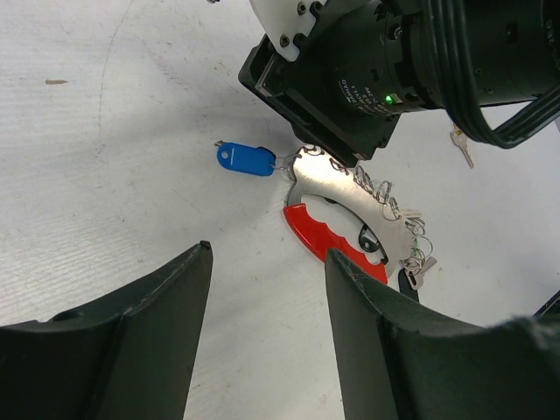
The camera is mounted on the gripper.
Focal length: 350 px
If a tool sweeps the blue tag seen at 247,159 rightward in the camera image, does the blue tag seen at 247,159 get closer to the loose key seen at 461,144?
(A) yes (B) no
Answer: (A) yes
If a spotlight sweeping sideways lit the keys seen at 418,262 first and then the blue tag seen at 247,159, which way was it moving, left or right?
(A) left (B) right
Answer: (A) left
Working up from the photo's lower edge, would the blue tag seen at 247,159 be met sooner than the keys seen at 418,262?
(A) no (B) yes
Answer: (A) no
